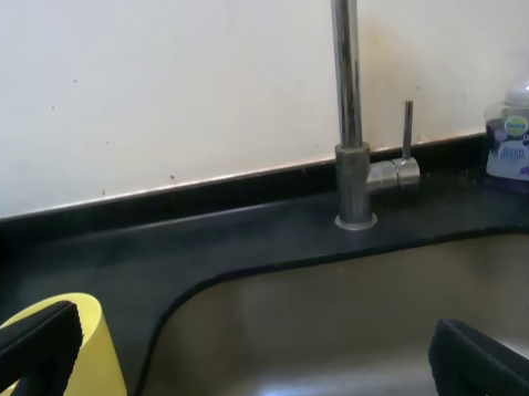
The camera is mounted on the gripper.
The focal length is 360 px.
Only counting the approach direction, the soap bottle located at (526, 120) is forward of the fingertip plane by 32 centimeters.
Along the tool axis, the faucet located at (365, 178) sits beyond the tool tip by 29 centimeters.
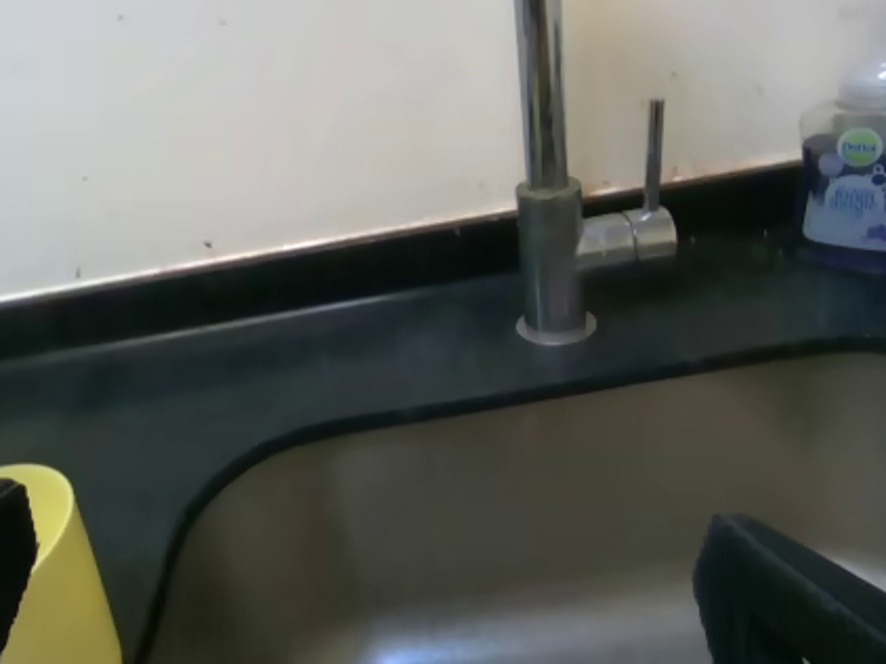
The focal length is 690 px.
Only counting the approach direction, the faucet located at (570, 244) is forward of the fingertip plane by 28 centimeters.
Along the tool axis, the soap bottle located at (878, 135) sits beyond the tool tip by 32 centimeters.
